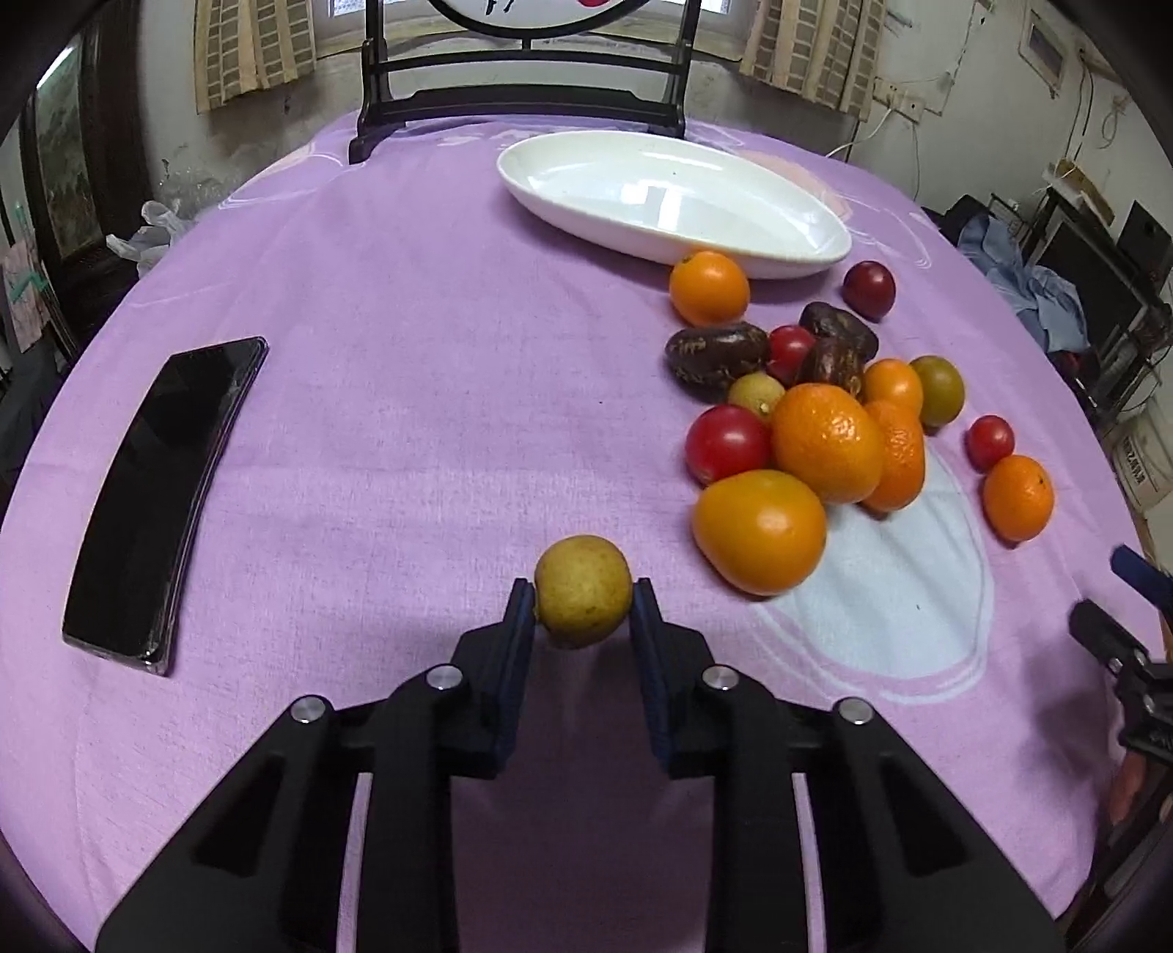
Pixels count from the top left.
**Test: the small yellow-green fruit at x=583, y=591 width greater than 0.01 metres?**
yes

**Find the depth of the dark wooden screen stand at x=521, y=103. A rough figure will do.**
about 0.37 metres

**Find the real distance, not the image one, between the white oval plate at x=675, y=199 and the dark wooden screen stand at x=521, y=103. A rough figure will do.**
about 0.26 metres

